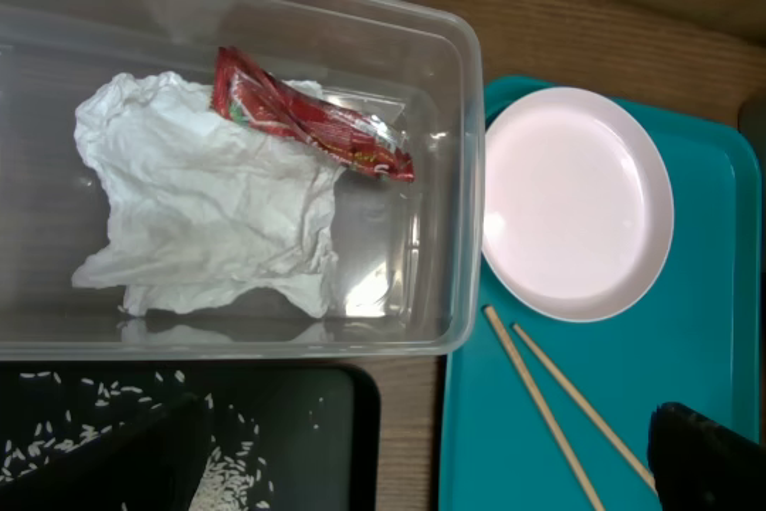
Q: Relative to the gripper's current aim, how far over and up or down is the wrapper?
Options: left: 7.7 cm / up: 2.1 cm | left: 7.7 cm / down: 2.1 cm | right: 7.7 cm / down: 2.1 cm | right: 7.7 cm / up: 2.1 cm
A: left: 7.7 cm / up: 2.1 cm
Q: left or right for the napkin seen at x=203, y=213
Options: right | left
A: left
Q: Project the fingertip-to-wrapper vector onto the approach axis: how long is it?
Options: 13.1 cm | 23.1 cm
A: 23.1 cm
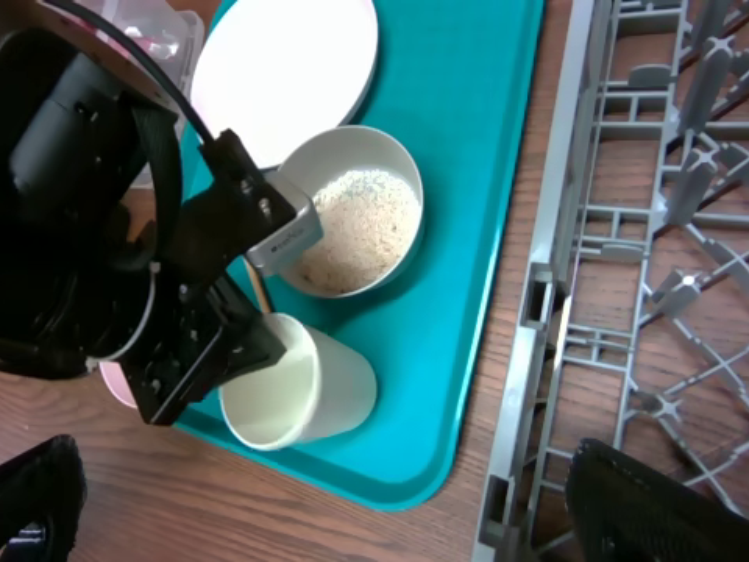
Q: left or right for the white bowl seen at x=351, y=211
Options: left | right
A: right
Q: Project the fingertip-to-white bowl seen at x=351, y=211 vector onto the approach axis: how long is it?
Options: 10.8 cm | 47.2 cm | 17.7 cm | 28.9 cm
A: 28.9 cm
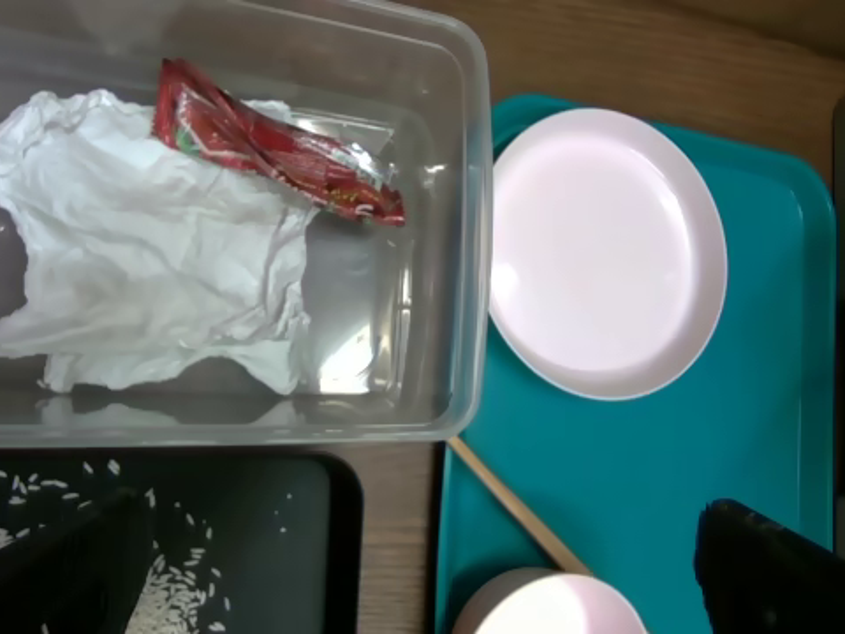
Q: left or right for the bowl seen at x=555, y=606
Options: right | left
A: right
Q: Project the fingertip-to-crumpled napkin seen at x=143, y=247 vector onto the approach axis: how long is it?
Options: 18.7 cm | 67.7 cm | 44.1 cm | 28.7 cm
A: 18.7 cm
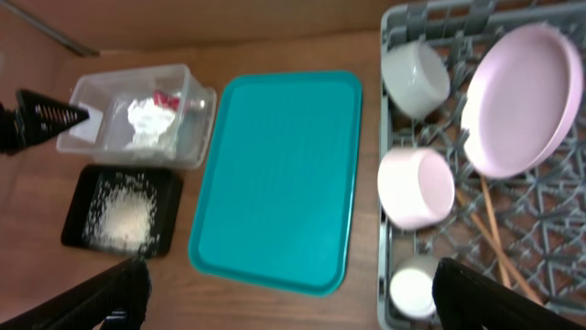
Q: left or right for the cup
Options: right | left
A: right
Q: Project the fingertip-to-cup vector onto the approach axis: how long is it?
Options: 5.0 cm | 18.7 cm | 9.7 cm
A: 18.7 cm
